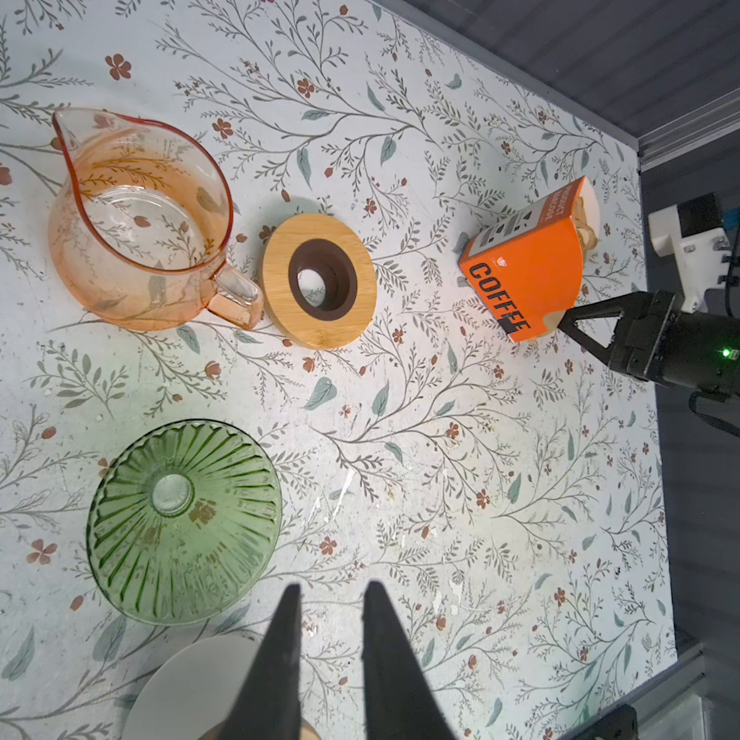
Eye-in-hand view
Input: In the picture, would the amber pitcher be moved right or left to get to the orange box at pixel (523,260)?
A. left
B. right
Output: B.
Input: To increase the distance from the amber pitcher, which vertical direction in the image should the gripper take?
A. up
B. down
Output: B.
